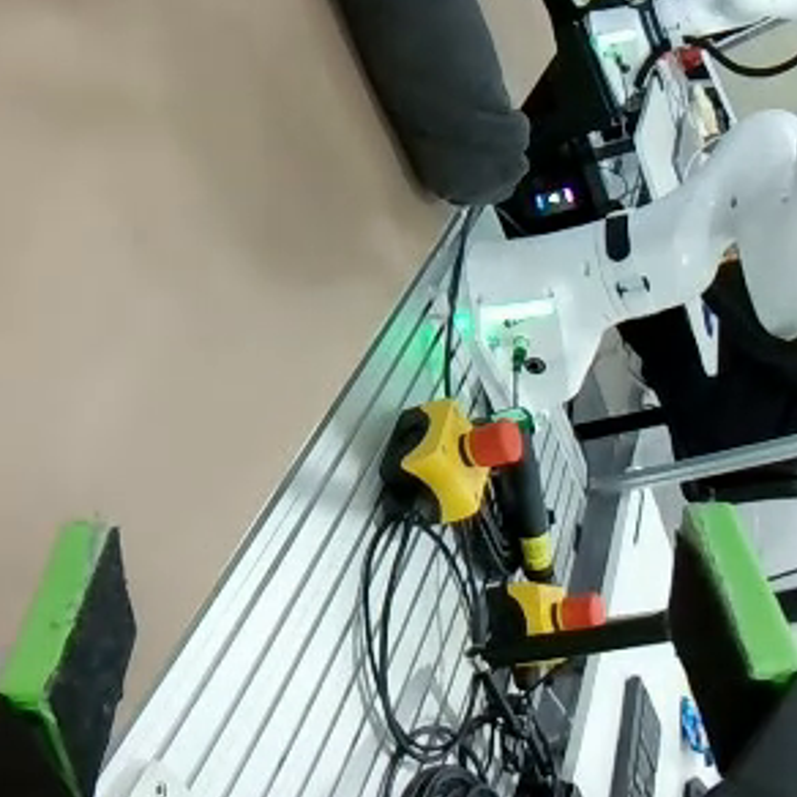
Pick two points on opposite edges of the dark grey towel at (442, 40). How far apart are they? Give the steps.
Physical size ≈ 7.8 cm
Edge pixels: (367, 71), (484, 24)
Size in pixels = √((484 - 367)² + (71 - 24)²) = 126 px
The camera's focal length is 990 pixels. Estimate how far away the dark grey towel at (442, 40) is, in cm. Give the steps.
Distance from the camera = focal length × physical size / size in pixels = 990 × 7.8 / 126 = 61.3 cm
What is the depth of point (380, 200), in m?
0.584
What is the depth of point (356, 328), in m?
0.516
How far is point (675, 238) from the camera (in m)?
0.952
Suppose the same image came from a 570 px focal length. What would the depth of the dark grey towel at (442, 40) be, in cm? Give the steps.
Distance from the camera = focal length × physical size / size in pixels = 570 × 7.8 / 126 = 35.3 cm
